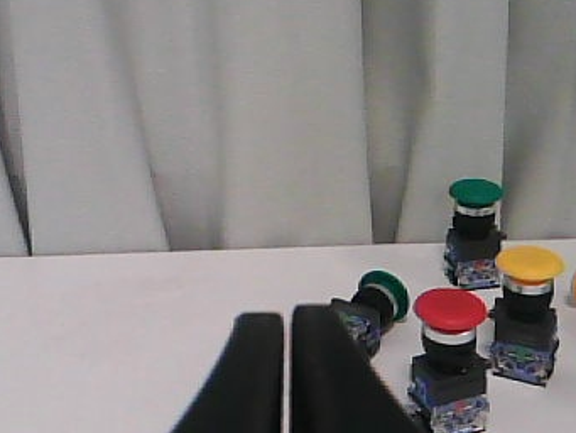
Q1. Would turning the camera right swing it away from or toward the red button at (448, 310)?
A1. toward

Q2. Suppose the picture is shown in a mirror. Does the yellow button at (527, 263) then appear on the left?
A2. yes

